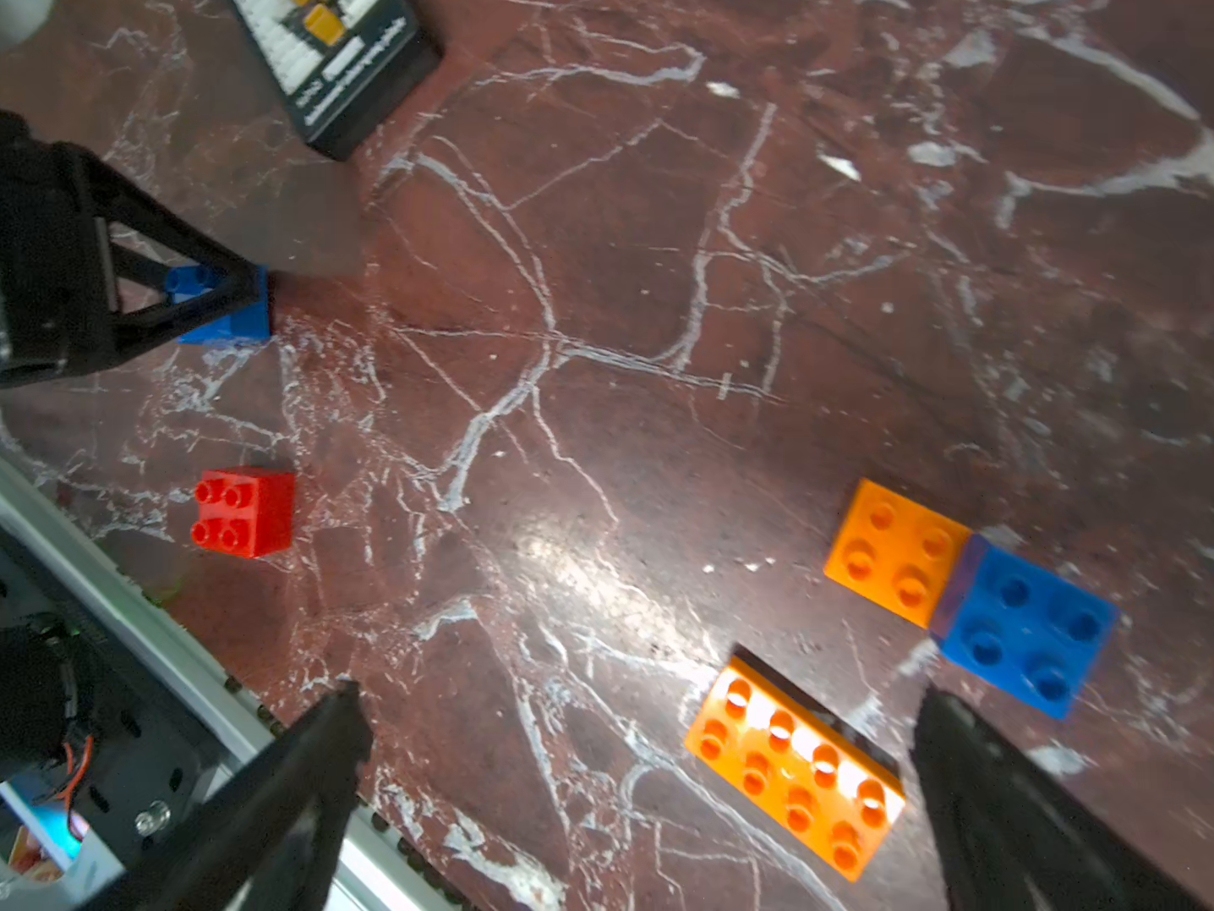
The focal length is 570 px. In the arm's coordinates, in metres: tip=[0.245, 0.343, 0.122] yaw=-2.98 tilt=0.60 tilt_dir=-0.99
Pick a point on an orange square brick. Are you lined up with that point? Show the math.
Orange square brick: at (895, 549)
Spot straight below the gripper: (720, 573)
Offset right in the picture: about 0.056 m
Offset up in the picture: about 0.013 m
Picture right, in the arm's axes = (cos(yaw), sin(yaw)) = (cos(-2.98), sin(-2.98)) = (-0.987, -0.161)
Picture up, in the arm's axes = (-sin(yaw), cos(yaw)) = (0.161, -0.987)
Move = offset right * picture right + offset up * picture up = 0.056 * (-0.987, -0.161) + 0.013 * (0.161, -0.987) = (-0.053, -0.022) m
New position = tip + move = (0.245, 0.343) + (-0.053, -0.022) = (0.192, 0.321) m
Length of the move = sqrt((-0.053)^2 + (-0.022)^2) = 0.057 m
Lined up (within 0.02 m)? 0.057 >= 0.02, so no
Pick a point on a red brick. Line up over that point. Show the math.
Red brick: at (244, 511)
Spot straight below the gripper: (720, 573)
Offset right in the picture: about -0.196 m
Offset up in the picture: about 0.014 m
Picture right, in the arm's axes = (cos(yaw), sin(yaw)) = (cos(-2.98), sin(-2.98)) = (-0.987, -0.161)
Picture up, in the arm's axes = (-sin(yaw), cos(yaw)) = (0.161, -0.987)
Move = offset right * picture right + offset up * picture up = -0.196 * (-0.987, -0.161) + 0.014 * (0.161, -0.987) = (0.196, 0.018) m
New position = tip + move = (0.245, 0.343) + (0.196, 0.018) = (0.441, 0.361) m
Length of the move = sqrt(0.196^2 + 0.018^2) = 0.197 m
Lined up already (within 0.02 m)? 0.197 >= 0.02, so no
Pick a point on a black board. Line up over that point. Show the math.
Black board: at (316, 12)
Spot straight below the gripper: (720, 573)
Offset right in the picture: about -0.161 m
Offset up in the picture: about 0.205 m
Picture right, in the arm's axes = (cos(yaw), sin(yaw)) = (cos(-2.98), sin(-2.98)) = (-0.987, -0.161)
Picture up, in the arm's axes = (-sin(yaw), cos(yaw)) = (0.161, -0.987)
Move = offset right * picture right + offset up * picture up = -0.161 * (-0.987, -0.161) + 0.205 * (0.161, -0.987) = (0.192, -0.176) m
New position = tip + move = (0.245, 0.343) + (0.192, -0.176) = (0.437, 0.167) m
Length of the move = sqrt(0.192^2 + (-0.176)^2) = 0.260 m
Lined up already (within 0.02 m)? 0.260 >= 0.02, so no
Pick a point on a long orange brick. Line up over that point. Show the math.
Long orange brick: at (798, 773)
Spot straight below the gripper: (720, 573)
Offset right in the picture: about 0.026 m
Offset up in the picture: about -0.057 m
Picture right, in the arm's axes = (cos(yaw), sin(yaw)) = (cos(-2.98), sin(-2.98)) = (-0.987, -0.161)
Picture up, in the arm's axes = (-sin(yaw), cos(yaw)) = (0.161, -0.987)
Move = offset right * picture right + offset up * picture up = 0.026 * (-0.987, -0.161) + (-0.057) * (0.161, -0.987) = (-0.035, 0.052) m
New position = tip + move = (0.245, 0.343) + (-0.035, 0.052) = (0.210, 0.395) m
Length of the move = sqrt((-0.035)^2 + 0.052^2) = 0.063 m
Lined up already (within 0.02 m)? 0.063 >= 0.02, so no
